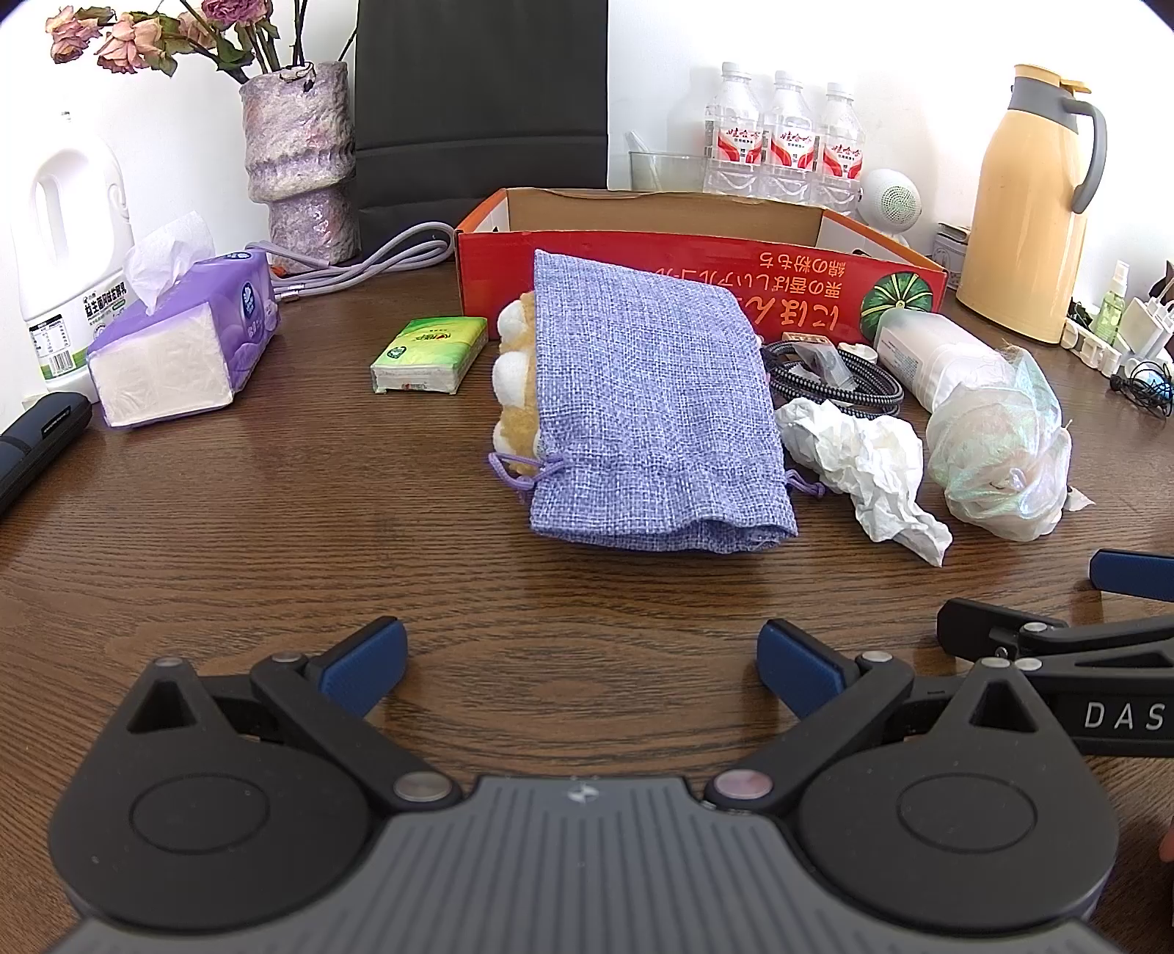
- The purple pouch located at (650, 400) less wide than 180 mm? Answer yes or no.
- yes
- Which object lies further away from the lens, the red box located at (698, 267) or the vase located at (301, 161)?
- It would be the vase.
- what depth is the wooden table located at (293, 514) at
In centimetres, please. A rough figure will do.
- Somewhere near 20 cm.
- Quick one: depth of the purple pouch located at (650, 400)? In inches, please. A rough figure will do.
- Estimated at 7 in.
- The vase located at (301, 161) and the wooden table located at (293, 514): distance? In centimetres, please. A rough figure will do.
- About 45 cm.
